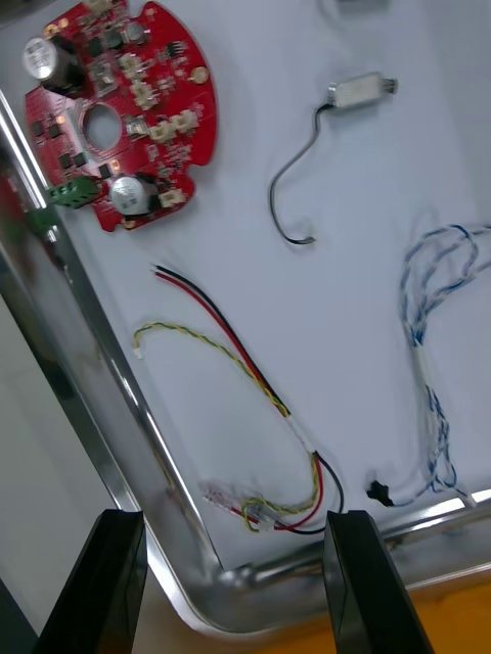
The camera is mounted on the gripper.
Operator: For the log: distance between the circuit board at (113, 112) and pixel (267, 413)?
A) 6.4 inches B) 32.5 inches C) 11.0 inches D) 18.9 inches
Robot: A
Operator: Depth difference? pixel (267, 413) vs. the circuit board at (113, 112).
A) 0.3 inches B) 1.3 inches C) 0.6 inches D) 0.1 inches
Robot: B
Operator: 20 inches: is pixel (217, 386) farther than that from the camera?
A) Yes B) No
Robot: B
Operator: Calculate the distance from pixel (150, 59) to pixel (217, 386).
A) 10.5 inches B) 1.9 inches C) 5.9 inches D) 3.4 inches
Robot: C
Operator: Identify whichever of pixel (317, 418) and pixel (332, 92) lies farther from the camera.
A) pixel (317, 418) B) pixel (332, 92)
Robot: A
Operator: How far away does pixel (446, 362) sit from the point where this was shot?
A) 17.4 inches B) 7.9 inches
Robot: B
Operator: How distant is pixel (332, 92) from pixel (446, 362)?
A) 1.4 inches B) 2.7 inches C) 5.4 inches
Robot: C
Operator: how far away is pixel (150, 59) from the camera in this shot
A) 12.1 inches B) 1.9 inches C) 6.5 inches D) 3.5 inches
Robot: C
